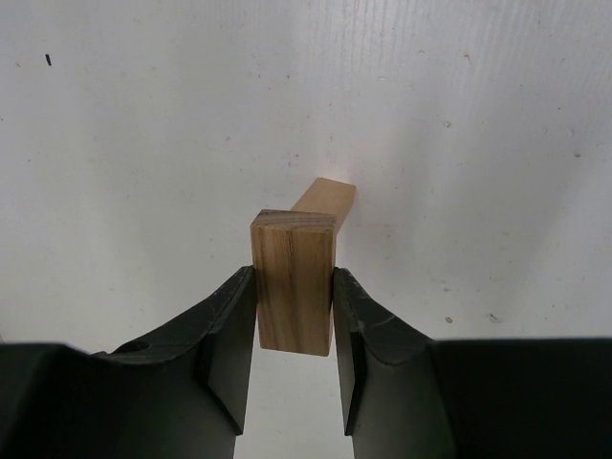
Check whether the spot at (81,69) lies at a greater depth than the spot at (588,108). Yes
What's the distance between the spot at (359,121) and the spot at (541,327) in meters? About 0.169 metres.
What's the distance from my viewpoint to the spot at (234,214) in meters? 0.262 metres.
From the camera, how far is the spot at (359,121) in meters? Depth: 0.206 metres.
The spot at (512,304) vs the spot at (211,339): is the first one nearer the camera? No
